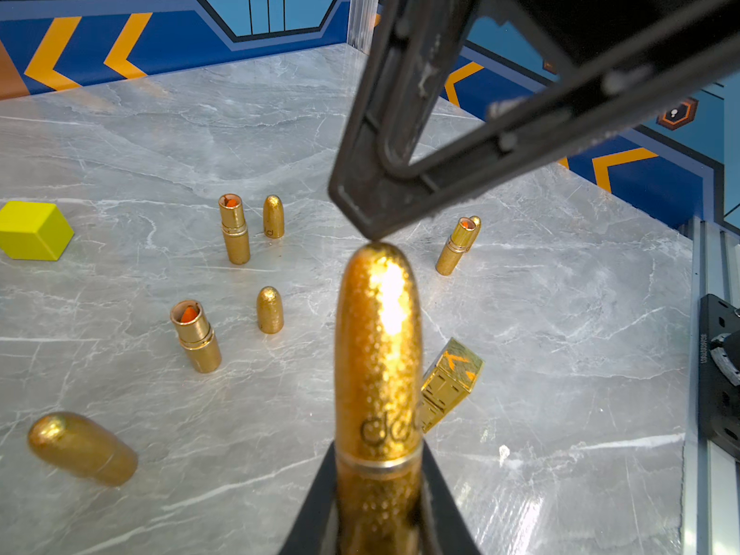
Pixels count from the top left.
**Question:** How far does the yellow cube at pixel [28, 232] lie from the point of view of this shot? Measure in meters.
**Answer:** 0.230 m

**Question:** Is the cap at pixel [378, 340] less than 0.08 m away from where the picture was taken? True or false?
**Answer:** true

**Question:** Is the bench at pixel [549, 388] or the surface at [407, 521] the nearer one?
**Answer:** the surface at [407, 521]

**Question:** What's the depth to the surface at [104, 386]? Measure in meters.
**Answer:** 0.208 m

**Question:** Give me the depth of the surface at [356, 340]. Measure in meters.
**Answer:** 0.064 m

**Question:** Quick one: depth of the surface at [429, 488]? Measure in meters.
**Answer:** 0.067 m

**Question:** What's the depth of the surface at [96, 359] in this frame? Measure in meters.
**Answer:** 0.217 m

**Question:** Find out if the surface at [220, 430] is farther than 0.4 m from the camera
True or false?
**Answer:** false

